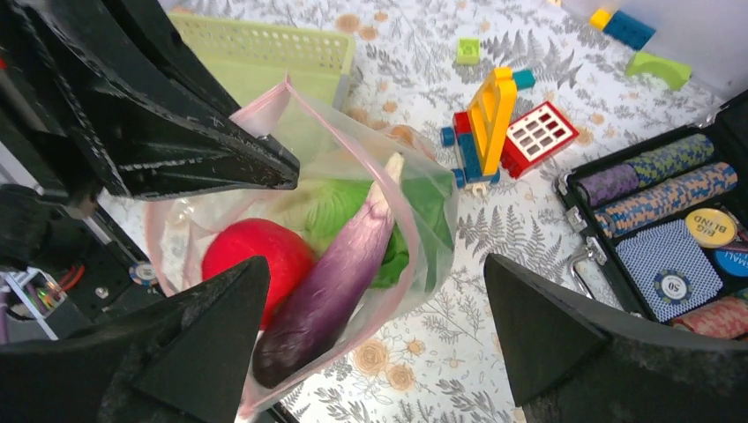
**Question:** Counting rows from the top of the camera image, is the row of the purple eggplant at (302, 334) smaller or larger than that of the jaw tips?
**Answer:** larger

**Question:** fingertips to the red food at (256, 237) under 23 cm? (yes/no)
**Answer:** yes

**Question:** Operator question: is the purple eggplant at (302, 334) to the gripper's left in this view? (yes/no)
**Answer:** yes

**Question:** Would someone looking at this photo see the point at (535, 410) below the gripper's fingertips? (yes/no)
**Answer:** yes

